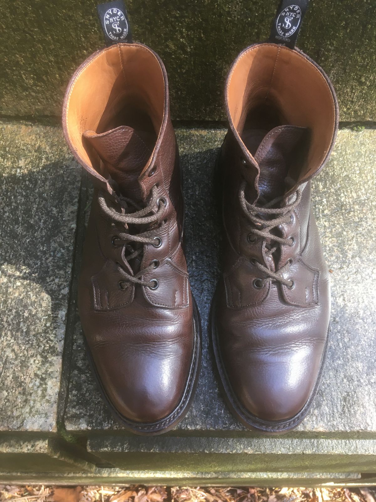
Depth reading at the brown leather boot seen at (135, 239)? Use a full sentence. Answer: The photo places the brown leather boot seen at (135, 239) at a depth of 33.8 centimetres.
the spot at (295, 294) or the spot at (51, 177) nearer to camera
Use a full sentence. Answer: Out of the spot at (295, 294) and the spot at (51, 177), closest to the camera is the spot at (295, 294).
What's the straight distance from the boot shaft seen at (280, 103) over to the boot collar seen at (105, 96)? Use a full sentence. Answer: The estimated distance from the boot collar seen at (105, 96) to the boot shaft seen at (280, 103) is 13.6 centimetres.
